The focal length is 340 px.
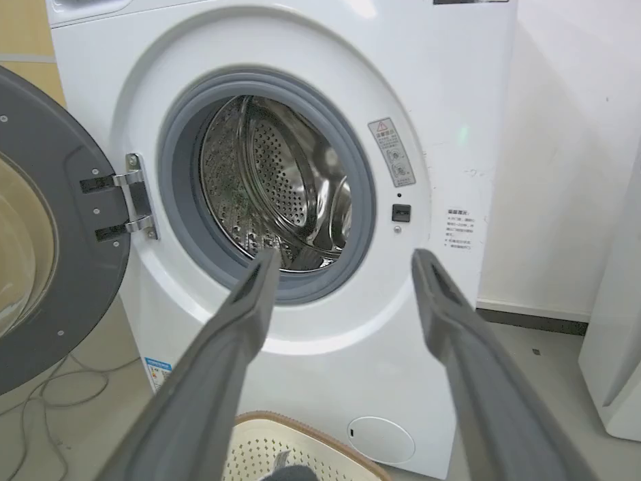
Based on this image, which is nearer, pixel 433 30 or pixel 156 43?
pixel 433 30

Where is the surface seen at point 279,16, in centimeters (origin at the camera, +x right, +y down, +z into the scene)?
(-4.4, -24.3, 36.0)

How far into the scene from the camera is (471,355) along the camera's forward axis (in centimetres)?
7.0

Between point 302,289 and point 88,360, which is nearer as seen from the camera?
point 302,289

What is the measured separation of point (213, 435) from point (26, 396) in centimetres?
105.6

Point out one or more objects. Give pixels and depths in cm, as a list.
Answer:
- cream basket (314, 433): 50.6 cm

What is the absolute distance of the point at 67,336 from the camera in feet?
1.673

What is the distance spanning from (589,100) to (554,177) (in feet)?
0.551

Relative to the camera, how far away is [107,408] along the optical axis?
0.760m

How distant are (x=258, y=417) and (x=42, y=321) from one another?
34.0 centimetres

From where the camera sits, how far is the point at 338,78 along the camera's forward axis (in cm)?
36.7

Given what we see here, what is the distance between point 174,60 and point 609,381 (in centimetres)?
90.2

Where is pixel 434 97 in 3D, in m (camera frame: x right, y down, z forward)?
(0.114, -0.142, 0.324)

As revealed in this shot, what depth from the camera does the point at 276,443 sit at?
1.760 feet

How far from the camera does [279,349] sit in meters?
0.546

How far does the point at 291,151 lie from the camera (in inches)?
32.21

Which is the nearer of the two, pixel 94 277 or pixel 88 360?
pixel 94 277

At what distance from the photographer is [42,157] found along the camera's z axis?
435 millimetres
